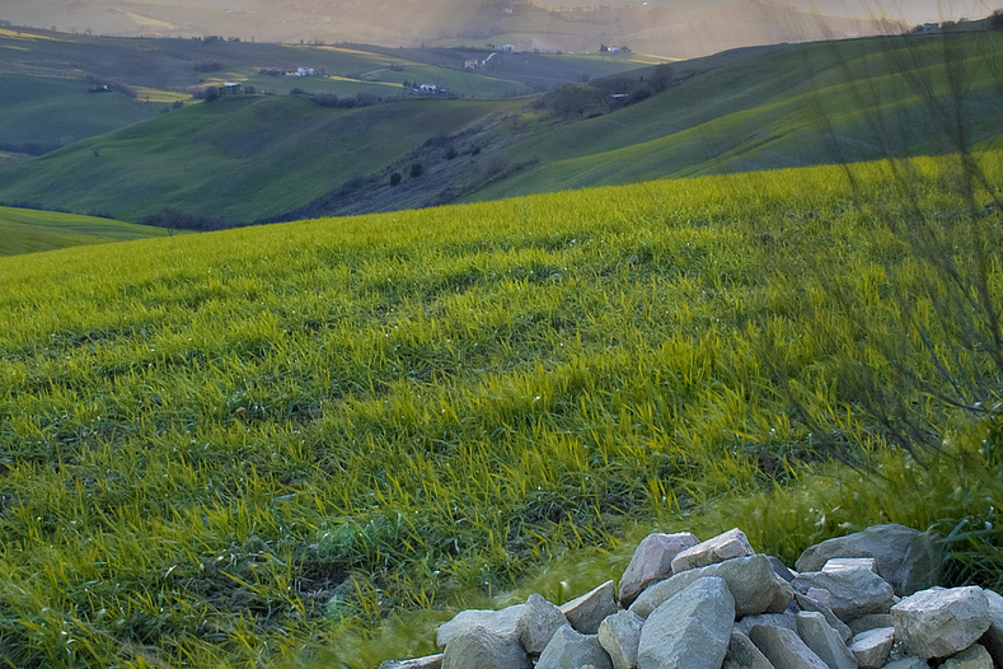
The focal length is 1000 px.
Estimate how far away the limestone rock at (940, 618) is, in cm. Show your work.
Edge pixels: (892, 622), (991, 622)
Real size ≈ 27.8 cm
Size in pixels = 991 - 892 = 99 px
Distance from the camera = focal length · real size / size in pixels = 1000 · 27.8 / 99 = 280.8 cm
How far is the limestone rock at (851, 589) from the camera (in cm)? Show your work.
Edge pixels: (800, 595), (883, 579)
Real size ≈ 26.9 cm
Size in pixels = √((883 - 800)² + (595 - 579)²) = 85 px
Distance from the camera = focal length · real size / size in pixels = 1000 · 26.9 / 85 = 316.5 cm
